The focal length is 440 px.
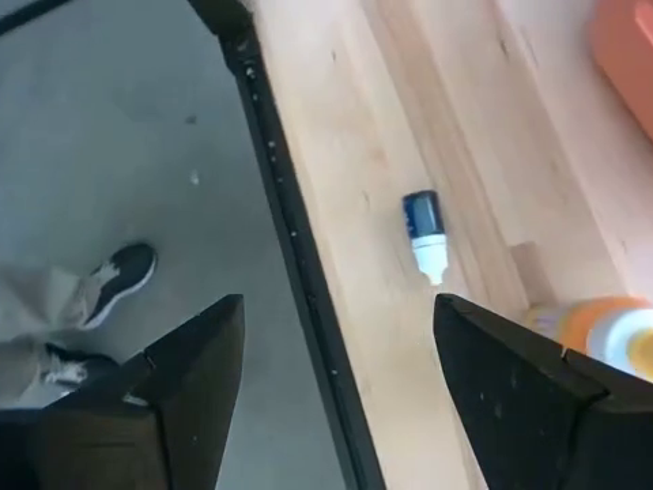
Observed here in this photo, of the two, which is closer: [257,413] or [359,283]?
[359,283]

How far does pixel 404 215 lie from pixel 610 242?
101 mm

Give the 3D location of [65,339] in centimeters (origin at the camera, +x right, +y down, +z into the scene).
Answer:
(-74.6, 27.1, 122.8)

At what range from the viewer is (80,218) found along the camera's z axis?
127.8 cm

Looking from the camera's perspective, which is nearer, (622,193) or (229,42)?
(622,193)

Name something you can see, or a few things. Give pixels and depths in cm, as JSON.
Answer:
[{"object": "small dark-capped bottle", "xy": [423, 233], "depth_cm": 22.6}]

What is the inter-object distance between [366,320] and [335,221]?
5.8cm

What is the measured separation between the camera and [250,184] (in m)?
1.177

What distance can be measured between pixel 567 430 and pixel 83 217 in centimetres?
143.2

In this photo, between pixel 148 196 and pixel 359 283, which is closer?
pixel 359 283

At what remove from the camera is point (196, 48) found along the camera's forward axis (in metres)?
1.275

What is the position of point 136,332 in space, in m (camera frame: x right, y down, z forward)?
(-0.523, 0.241, 1.193)

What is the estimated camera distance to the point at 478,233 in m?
0.237

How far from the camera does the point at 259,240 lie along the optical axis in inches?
45.31

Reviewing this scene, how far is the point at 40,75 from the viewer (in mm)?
1392

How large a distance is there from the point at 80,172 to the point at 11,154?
0.288 meters

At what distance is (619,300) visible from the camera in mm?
153

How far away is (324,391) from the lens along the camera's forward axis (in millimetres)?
241
